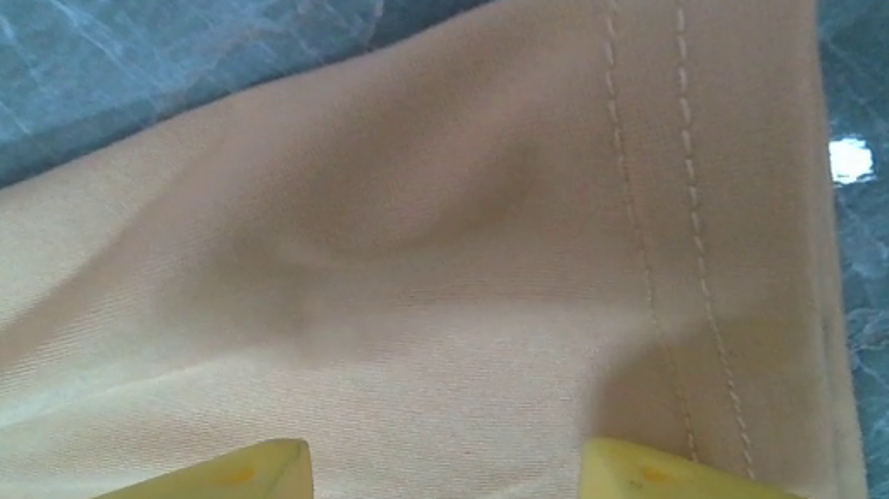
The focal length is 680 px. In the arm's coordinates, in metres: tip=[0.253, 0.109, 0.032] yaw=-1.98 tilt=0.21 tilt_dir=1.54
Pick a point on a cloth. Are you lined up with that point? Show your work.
Cloth: at (522, 231)
Going straight down, the gripper lands at: (458, 415)
Error right in the picture ≈ 0.007 m
Error up in the picture ≈ 0.034 m
Picture right, in the arm's axes = (cos(yaw), sin(yaw)) = (cos(-1.98), sin(-1.98)) = (-0.398, -0.917)
Picture up, in the arm's axes = (-sin(yaw), cos(yaw)) = (0.917, -0.398)
Move = error right · picture right + error up · picture up = 0.007 · (-0.398, -0.917) + 0.034 · (0.917, -0.398) = (0.028, -0.020) m
New position = tip + move = (0.253, 0.109) + (0.028, -0.020) = (0.281, 0.089) m
Length of the move = √(0.028² + (-0.020)²) = 0.034 m
Lined up (within 0.02 m)? 0.034 ≥ 0.02, so no
